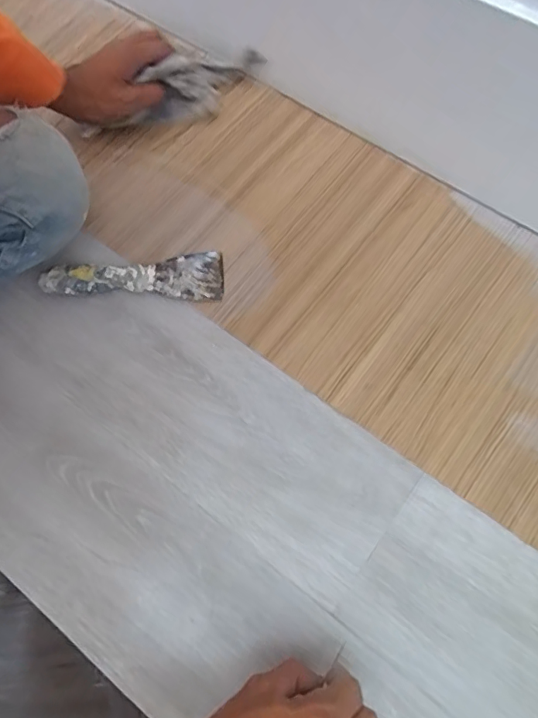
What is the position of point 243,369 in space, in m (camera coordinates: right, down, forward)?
(-0.027, 0.012, 0.476)

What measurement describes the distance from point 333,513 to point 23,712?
30.9cm

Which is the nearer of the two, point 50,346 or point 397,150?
point 50,346

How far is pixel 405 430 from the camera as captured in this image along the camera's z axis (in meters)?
0.448

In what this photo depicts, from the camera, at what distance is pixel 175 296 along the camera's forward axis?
50.4 centimetres

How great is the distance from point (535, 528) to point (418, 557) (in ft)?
0.361

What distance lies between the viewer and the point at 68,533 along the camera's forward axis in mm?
424

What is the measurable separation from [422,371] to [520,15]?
30.6cm

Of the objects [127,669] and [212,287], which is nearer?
[127,669]

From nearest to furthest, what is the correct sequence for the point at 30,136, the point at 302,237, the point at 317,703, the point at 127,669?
1. the point at 317,703
2. the point at 127,669
3. the point at 30,136
4. the point at 302,237

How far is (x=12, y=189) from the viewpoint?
16.23 inches

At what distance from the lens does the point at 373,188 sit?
556mm

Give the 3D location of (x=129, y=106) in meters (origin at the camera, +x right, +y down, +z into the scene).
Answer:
(-0.164, -0.296, 0.548)

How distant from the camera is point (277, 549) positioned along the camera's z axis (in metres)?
0.415

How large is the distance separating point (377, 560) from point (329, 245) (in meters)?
0.333

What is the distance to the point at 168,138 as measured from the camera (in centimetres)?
60.2

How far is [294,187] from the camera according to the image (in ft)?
1.866

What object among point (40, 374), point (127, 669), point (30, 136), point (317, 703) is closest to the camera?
point (317, 703)

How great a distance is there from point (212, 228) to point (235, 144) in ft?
0.420

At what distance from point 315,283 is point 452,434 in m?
0.212

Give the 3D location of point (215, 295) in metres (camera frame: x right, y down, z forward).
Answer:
(-0.058, -0.069, 0.505)

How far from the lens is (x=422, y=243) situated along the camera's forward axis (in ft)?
1.710

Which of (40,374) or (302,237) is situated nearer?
(40,374)
